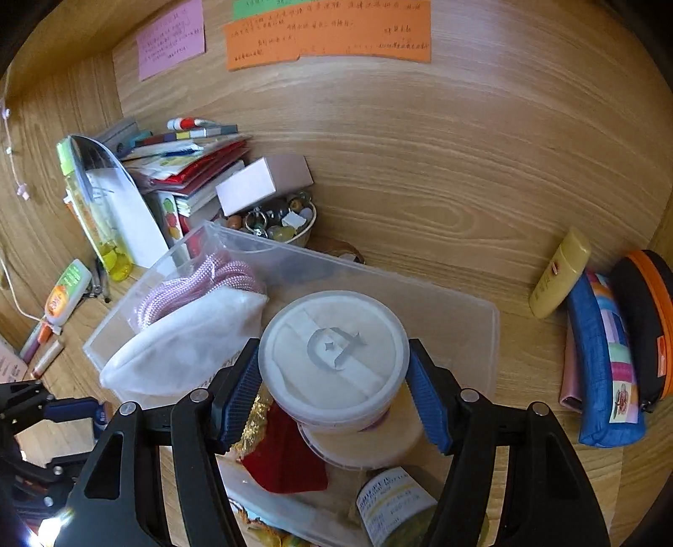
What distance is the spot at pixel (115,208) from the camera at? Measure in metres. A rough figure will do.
~0.24 m
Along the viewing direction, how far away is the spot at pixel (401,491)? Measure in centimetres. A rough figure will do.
~7 cm
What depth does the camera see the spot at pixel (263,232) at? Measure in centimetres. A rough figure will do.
~24 cm
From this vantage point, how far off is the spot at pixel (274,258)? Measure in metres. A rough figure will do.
~0.20 m
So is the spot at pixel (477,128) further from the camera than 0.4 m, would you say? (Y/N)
N
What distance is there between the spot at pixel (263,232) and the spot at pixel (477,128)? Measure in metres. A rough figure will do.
~0.22 m
